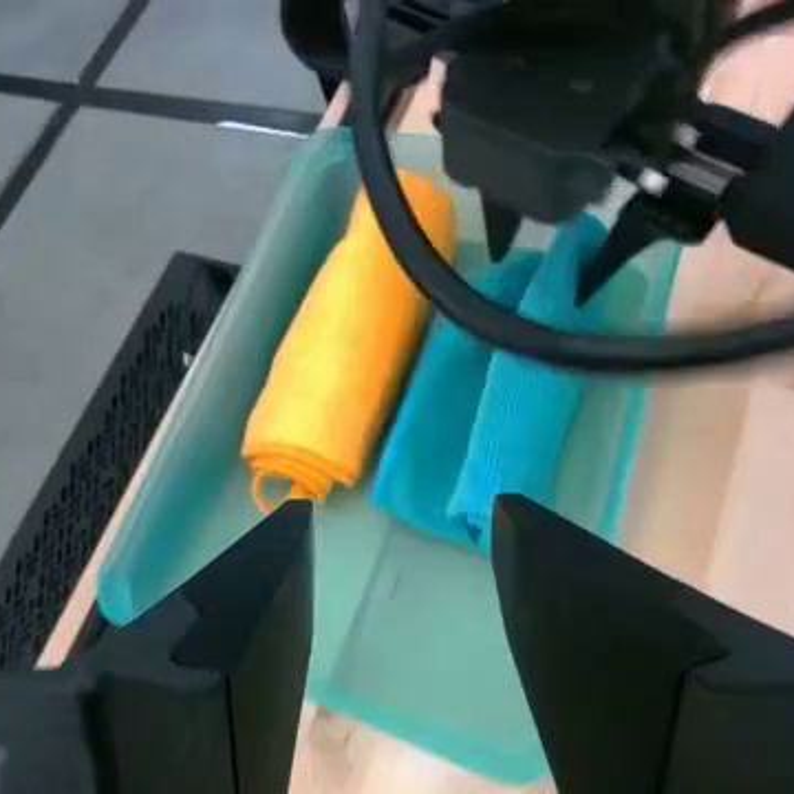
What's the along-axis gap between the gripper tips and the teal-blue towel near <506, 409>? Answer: 16.6 cm
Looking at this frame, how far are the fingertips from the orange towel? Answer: 20.0 cm
